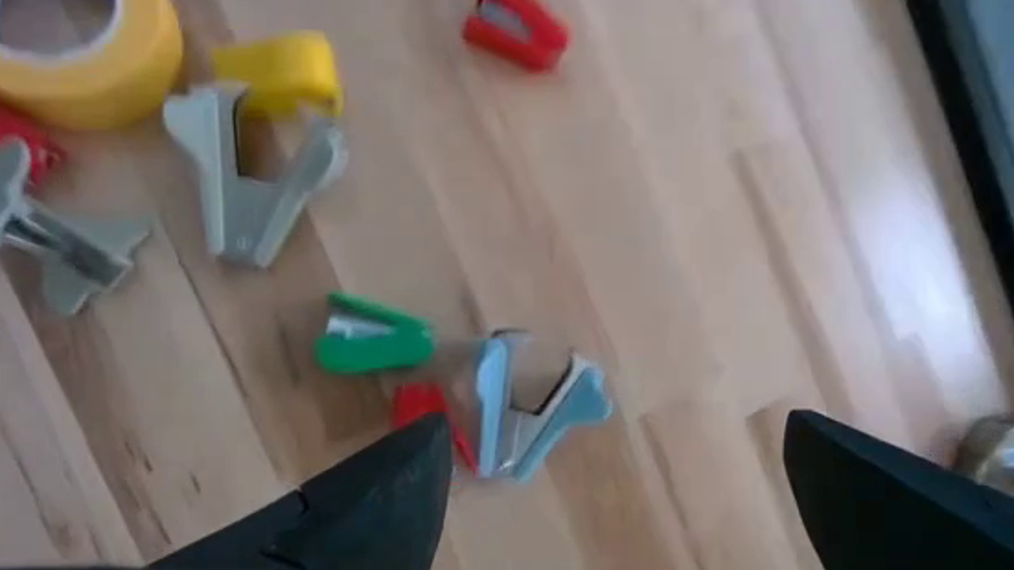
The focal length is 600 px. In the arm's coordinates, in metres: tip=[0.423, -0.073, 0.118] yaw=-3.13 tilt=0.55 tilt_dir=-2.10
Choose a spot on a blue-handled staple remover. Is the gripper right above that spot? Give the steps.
Blue-handled staple remover: at (523, 405)
Going straight down, the gripper lands at: (510, 411)
Gap right in the image ~ 0.008 m
Gap up in the image ~ 0.002 m
Image right, in the arm's axes = (cos(yaw), sin(yaw)) = (cos(-3.13), sin(-3.13)) = (-1.000, -0.012)
Image up, in the arm's axes = (-sin(yaw), cos(yaw)) = (0.012, -1.000)
Move = gap right * image right + gap up * image up = 0.008 * (-1.000, -0.012) + 0.002 * (0.012, -1.000) = (-0.008, -0.002) m
Target = tip + move = (0.423, -0.073) + (-0.008, -0.002) = (0.415, -0.075) m
Distance to move = sqrt((-0.008)**2 + (-0.002)**2) = 0.008 m
Lined up (within 0.02 m)? 0.008 < 0.02, so yes
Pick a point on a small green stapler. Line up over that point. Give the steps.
Small green stapler: at (380, 339)
Going straight down, the gripper lands at: (510, 411)
Gap right in the image ~ -0.046 m
Gap up in the image ~ 0.026 m
Image right, in the arm's axes = (cos(yaw), sin(yaw)) = (cos(-3.13), sin(-3.13)) = (-1.000, -0.012)
Image up, in the arm's axes = (-sin(yaw), cos(yaw)) = (0.012, -1.000)
Move = gap right * image right + gap up * image up = -0.046 * (-1.000, -0.012) + 0.026 * (0.012, -1.000) = (0.046, -0.025) m
Target = tip + move = (0.423, -0.073) + (0.046, -0.025) = (0.469, -0.098) m
Distance to move = sqrt(0.046**2 + (-0.025)**2) = 0.052 m
Lined up to begin with (within 0.02 m)? 0.052 >= 0.02, so no
